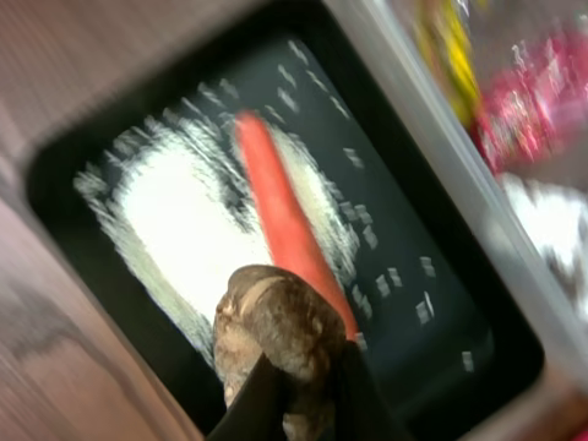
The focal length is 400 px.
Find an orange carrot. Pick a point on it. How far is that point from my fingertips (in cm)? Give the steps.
Where the fingertips would meet: pixel (310, 362), depth ≈ 9.5 cm
Orange carrot: pixel (295, 251), depth ≈ 23.1 cm
Ahead = object depth − fingertip depth = 23.1 − 9.5 = 13.6 cm
Right of the fingertips ≈ -1.0 cm
Down from the fingertips ≈ -1.6 cm
Total distance = √(ahead² + right² + down²) = √(13.6² + (-1.0)² + (-1.6)²) = 13.7 cm
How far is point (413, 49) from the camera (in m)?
0.155
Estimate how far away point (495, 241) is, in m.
0.206
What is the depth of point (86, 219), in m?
0.241
